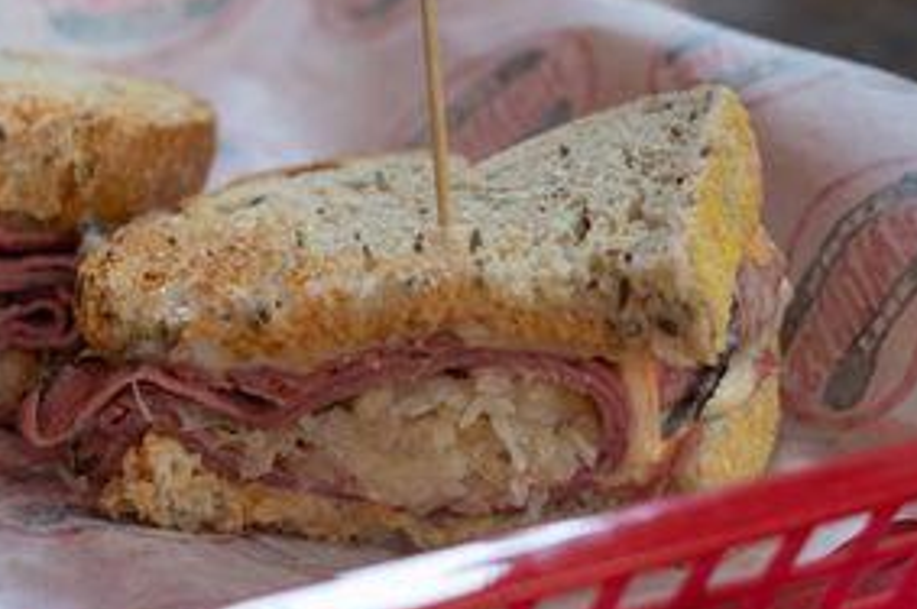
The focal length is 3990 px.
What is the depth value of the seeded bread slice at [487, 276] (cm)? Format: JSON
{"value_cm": 59}
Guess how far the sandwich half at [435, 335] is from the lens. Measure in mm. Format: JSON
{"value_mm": 598}
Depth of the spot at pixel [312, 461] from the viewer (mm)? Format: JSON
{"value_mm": 606}
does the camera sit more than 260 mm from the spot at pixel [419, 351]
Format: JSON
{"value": true}
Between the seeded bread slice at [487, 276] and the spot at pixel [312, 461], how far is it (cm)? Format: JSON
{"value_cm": 4}
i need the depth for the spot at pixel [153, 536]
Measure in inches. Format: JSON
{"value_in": 24}
